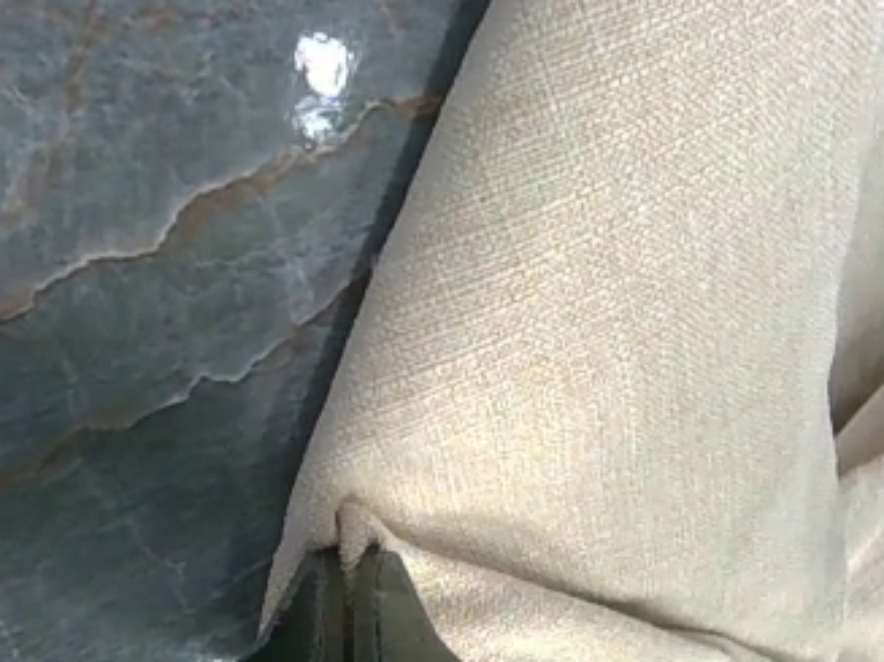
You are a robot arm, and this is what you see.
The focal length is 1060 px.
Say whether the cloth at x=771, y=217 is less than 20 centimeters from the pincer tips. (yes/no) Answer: yes
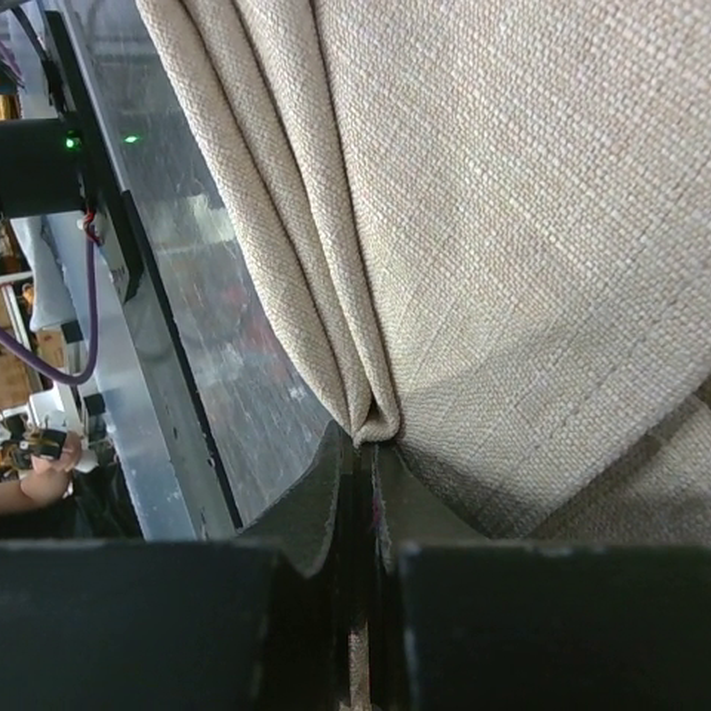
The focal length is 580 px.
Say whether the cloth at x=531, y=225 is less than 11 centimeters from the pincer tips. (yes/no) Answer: yes
